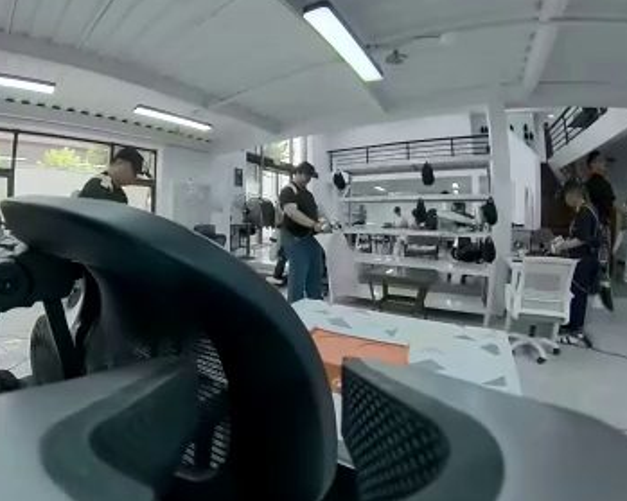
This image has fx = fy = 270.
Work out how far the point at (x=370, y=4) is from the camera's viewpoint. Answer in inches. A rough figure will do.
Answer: The camera is 67 in from the point at (x=370, y=4).
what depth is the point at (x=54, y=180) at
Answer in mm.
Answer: The point at (x=54, y=180) sits about 3119 mm away.
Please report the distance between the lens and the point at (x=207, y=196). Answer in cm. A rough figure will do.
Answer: Around 493 cm.
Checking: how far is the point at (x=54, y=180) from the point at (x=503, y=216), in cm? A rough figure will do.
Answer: The distance is about 648 cm.
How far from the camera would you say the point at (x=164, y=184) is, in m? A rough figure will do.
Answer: Roughly 4.51 m from the viewpoint.
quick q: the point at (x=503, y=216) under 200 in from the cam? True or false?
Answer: true
